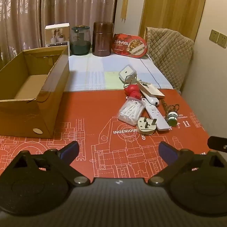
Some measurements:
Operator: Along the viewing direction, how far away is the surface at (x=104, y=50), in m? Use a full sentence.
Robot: The camera is separated from the surface at (x=104, y=50) by 0.659m.
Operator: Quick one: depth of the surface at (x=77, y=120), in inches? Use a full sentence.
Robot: From the viewpoint of this photo, the surface at (x=77, y=120) is 14.1in away.
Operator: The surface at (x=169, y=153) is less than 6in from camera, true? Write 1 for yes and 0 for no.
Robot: 1
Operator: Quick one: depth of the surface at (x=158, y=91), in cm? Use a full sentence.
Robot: The z-distance from the camera to the surface at (x=158, y=91) is 47.7cm.
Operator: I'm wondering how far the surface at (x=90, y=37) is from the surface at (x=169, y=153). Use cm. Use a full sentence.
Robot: Measured in 3D, the distance from the surface at (x=169, y=153) to the surface at (x=90, y=37) is 73.6cm.
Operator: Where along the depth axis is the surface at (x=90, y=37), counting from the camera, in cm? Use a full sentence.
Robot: The depth of the surface at (x=90, y=37) is 64.3cm.
